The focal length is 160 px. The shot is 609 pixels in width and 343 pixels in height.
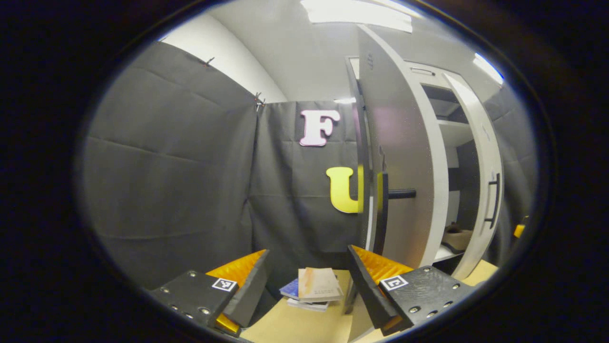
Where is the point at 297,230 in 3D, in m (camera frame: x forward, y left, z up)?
(0.904, 0.045, -0.411)

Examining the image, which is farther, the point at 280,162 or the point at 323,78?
the point at 323,78

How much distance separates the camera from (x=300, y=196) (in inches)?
37.14

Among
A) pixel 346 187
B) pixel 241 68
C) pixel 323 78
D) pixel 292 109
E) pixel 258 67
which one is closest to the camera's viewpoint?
pixel 346 187

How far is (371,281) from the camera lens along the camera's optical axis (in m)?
0.075

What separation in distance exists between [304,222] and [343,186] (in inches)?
13.91

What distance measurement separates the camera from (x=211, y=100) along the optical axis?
69.6 cm

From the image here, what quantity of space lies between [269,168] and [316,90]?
264.6 centimetres

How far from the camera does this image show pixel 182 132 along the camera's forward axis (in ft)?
1.715

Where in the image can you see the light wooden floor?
(295, 324)

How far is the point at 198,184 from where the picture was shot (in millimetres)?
608

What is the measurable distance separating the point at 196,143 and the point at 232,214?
0.494 m

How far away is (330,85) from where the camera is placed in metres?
2.539

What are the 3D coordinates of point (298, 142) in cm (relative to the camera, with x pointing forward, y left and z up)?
(105.1, 4.6, 24.5)

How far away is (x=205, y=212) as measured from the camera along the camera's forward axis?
0.618m

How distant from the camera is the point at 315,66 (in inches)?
80.30

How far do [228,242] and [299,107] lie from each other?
4.027 feet

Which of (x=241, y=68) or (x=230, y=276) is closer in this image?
(x=230, y=276)
